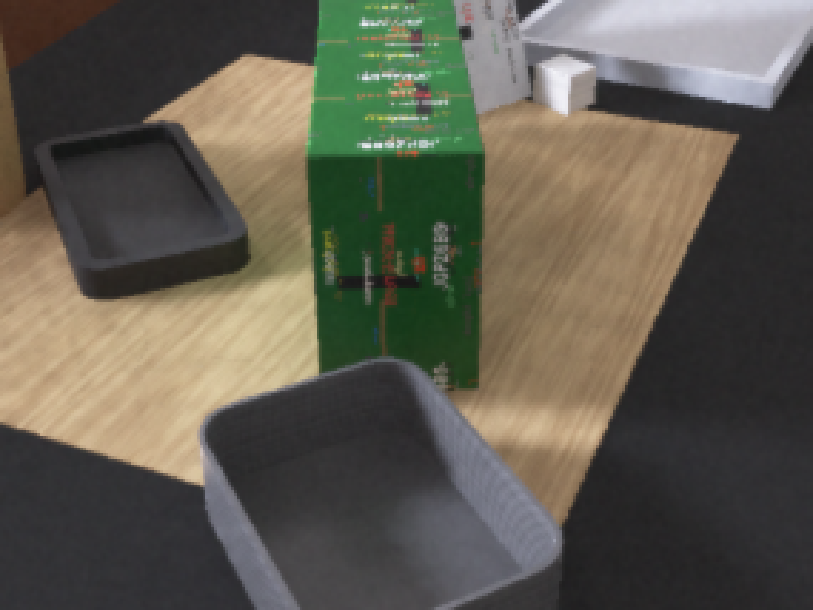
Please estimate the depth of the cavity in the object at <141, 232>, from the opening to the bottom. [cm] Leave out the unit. 0.9
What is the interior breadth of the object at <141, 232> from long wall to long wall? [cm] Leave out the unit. 6.3
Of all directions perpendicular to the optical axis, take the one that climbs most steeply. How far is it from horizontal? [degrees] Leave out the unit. 57
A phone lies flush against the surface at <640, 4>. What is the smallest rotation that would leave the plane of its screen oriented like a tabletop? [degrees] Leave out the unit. 0
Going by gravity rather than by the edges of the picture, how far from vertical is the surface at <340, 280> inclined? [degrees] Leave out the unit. 0
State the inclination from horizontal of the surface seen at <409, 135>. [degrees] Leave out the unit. 0
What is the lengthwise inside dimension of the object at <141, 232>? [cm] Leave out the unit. 13.0
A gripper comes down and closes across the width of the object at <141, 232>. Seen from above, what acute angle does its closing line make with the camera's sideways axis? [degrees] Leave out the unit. 23
